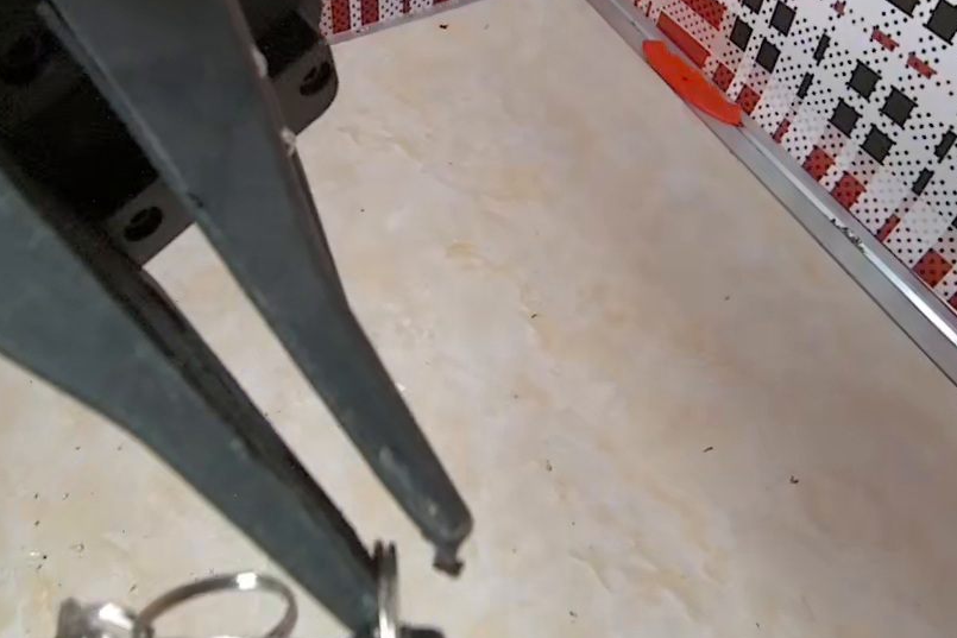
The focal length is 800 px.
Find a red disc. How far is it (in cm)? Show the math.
Pixel: (692, 87)
Endpoints: (647, 40), (730, 125)
Span in the image = sqrt((730 - 647)**2 + (125 - 40)**2) = 119 px
Actual span ~ 10.8 cm
Distance from the camera = focal length * actual span / span in the image = 800 * 10.8 / 119 = 72.6 cm
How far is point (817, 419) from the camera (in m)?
0.48
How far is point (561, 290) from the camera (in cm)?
54.6
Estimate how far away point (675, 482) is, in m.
0.46
